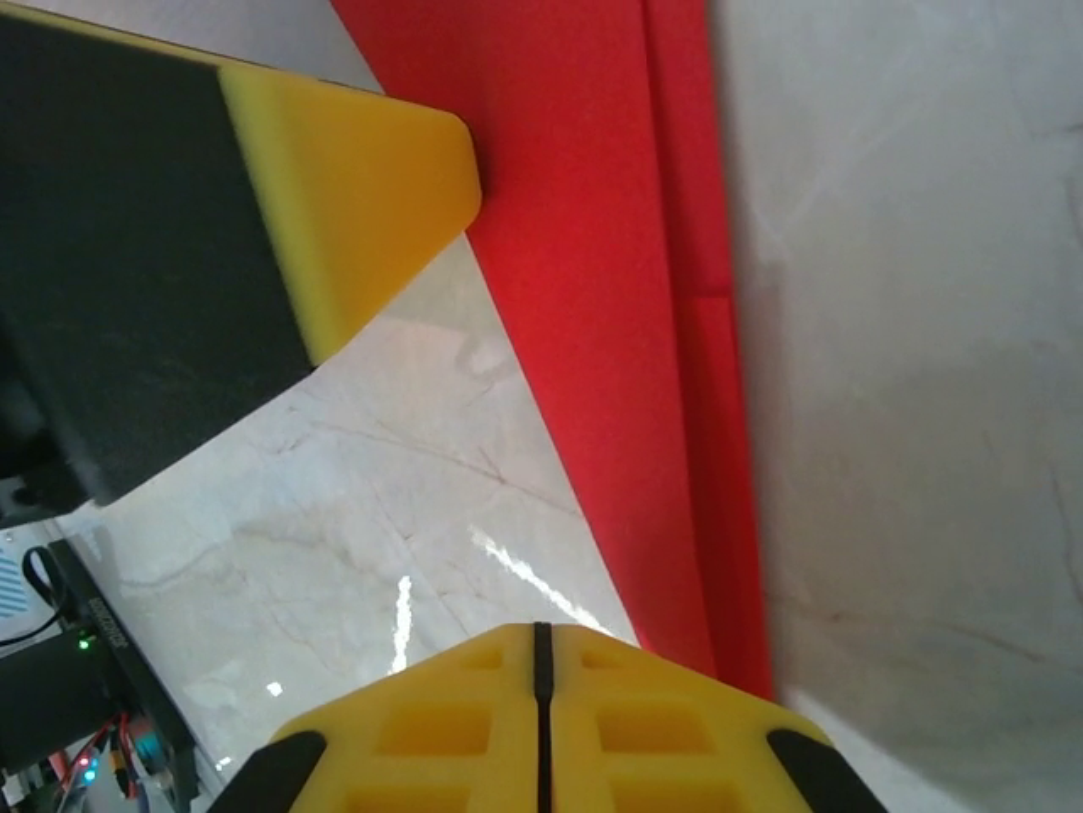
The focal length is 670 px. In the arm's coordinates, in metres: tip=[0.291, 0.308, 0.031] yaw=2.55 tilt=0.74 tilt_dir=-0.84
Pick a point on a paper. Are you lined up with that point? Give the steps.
Paper: pixel (593, 254)
Going straight down, the gripper lands at: (625, 599)
Offset right in the image: about -0.006 m
Offset up in the image: about 0.054 m
Image right, in the arm's axes = (cos(yaw), sin(yaw)) = (cos(2.55), sin(2.55)) = (-0.830, 0.558)
Image up, in the arm's axes = (-sin(yaw), cos(yaw)) = (-0.558, -0.830)
Move = offset right * image right + offset up * image up = -0.006 * (-0.830, 0.558) + 0.054 * (-0.558, -0.830) = (-0.025, -0.048) m
Target = tip + move = (0.291, 0.308) + (-0.025, -0.048) = (0.266, 0.260) m
Distance to move = sqrt((-0.025)^2 + (-0.048)^2) = 0.054 m
Lined up (within 0.02 m)? 0.054 >= 0.02, so no
